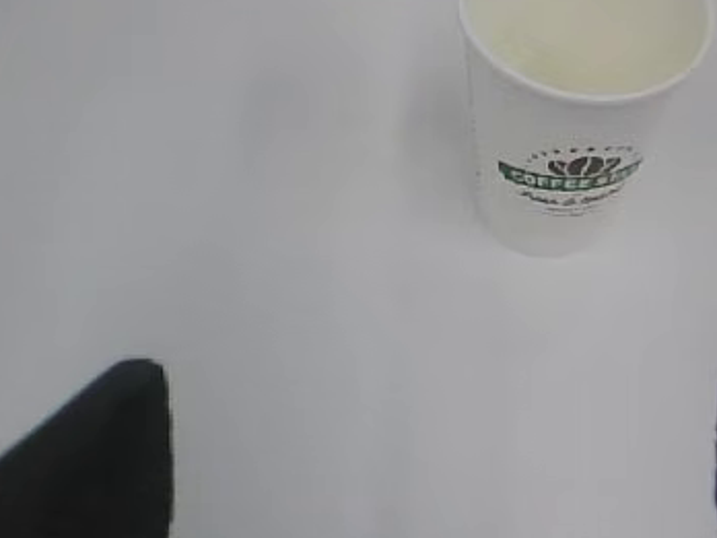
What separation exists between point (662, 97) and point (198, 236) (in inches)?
7.93

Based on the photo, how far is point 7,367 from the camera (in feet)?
1.306

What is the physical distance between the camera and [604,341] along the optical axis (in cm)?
40.0

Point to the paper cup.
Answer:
[582,81]

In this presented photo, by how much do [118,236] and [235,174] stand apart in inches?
2.20

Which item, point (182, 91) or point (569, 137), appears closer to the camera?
point (569, 137)

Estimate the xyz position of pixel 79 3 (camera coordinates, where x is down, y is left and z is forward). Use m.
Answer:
(-0.133, 0.139, 0.508)

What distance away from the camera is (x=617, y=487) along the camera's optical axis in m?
0.367

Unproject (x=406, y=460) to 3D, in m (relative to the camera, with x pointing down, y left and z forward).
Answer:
(0.069, -0.018, 0.374)

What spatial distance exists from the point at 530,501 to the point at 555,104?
0.463 feet

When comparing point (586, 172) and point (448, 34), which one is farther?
point (448, 34)

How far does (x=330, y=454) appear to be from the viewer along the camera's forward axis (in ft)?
1.234

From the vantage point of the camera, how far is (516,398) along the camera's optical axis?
0.387 m

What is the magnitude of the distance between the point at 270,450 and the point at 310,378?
0.102 ft

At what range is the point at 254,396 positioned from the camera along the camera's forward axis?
38.9 centimetres

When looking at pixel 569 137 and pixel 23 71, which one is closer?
pixel 569 137

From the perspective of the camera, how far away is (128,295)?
41.4 centimetres

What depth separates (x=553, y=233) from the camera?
410 mm
